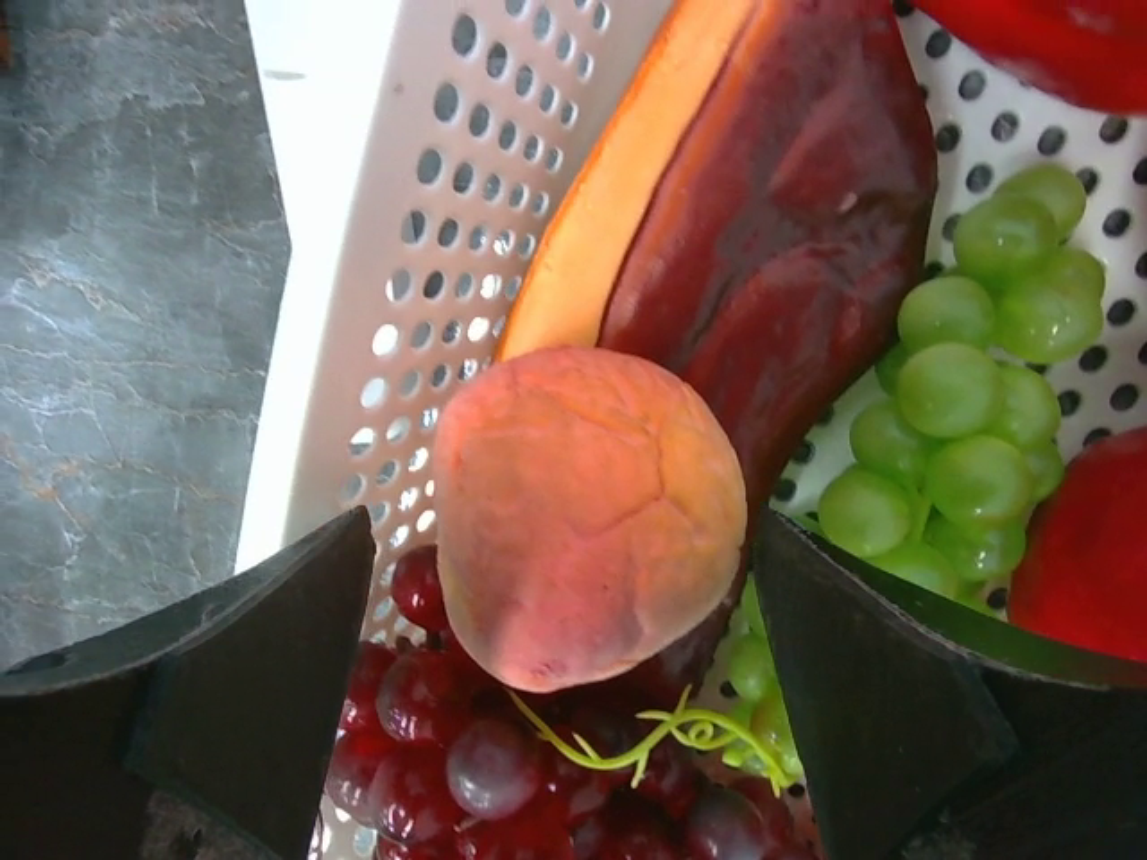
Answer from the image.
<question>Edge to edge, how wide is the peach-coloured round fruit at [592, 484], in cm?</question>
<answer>That'd be about 5.6 cm.</answer>
